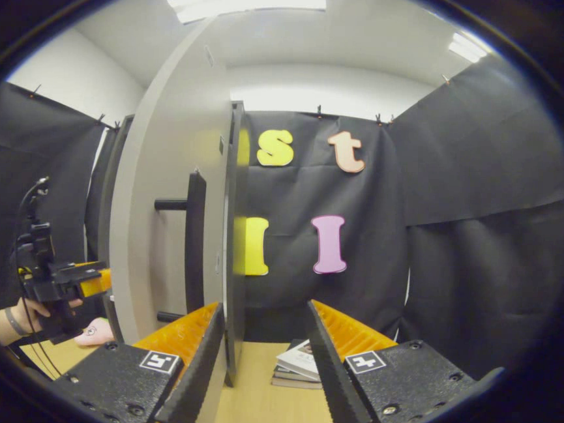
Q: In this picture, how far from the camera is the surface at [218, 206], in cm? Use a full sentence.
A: The surface at [218, 206] has a depth from the camera of 38.4 cm.
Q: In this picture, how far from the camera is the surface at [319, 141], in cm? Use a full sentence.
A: The surface at [319, 141] has a depth from the camera of 100.3 cm.
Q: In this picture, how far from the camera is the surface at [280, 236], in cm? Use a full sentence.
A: The surface at [280, 236] has a depth from the camera of 88.7 cm.
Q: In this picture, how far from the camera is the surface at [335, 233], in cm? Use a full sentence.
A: The surface at [335, 233] has a depth from the camera of 86.0 cm.
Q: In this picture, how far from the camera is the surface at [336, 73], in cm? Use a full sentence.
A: The surface at [336, 73] has a depth from the camera of 114.5 cm.
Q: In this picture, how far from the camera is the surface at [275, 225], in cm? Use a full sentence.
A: The surface at [275, 225] has a depth from the camera of 89.9 cm.
